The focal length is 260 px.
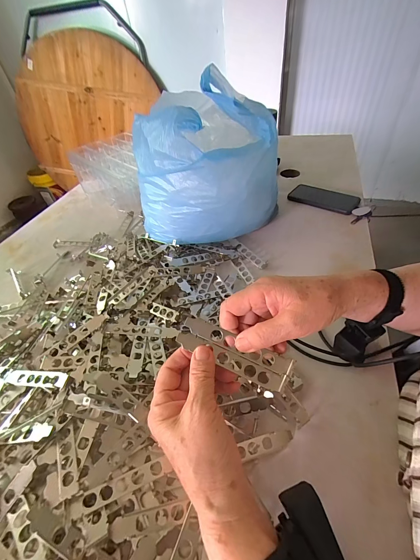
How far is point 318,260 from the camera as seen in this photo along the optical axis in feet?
1.718

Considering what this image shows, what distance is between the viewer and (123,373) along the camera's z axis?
13.31 inches

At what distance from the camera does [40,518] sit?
0.791 feet

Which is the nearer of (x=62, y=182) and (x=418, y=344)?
(x=418, y=344)

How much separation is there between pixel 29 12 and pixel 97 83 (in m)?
0.492

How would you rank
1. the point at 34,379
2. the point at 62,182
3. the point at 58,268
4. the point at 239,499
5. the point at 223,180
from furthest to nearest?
the point at 62,182 → the point at 58,268 → the point at 223,180 → the point at 34,379 → the point at 239,499

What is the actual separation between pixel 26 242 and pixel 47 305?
0.282m

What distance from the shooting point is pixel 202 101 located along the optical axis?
22.80 inches

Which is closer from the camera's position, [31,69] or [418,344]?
[418,344]

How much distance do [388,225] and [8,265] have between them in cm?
186.8

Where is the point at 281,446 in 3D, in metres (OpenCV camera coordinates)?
(0.085, 0.199, 0.310)

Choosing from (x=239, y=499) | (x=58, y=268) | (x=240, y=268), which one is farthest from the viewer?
(x=58, y=268)

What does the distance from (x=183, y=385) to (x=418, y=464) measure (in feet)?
0.668

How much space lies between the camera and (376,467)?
0.288 meters

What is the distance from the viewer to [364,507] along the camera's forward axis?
0.265 meters

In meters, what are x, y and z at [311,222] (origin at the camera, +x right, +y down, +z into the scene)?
(0.237, -0.133, 0.605)

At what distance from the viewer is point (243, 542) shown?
0.628 feet

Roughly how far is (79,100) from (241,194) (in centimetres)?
182.2

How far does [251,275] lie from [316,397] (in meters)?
0.233

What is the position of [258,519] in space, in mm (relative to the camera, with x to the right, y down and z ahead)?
(39, 193, 209)

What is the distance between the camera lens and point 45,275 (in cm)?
58.1

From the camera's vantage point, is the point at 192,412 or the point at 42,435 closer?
the point at 192,412

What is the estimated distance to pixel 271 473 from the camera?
29.5cm
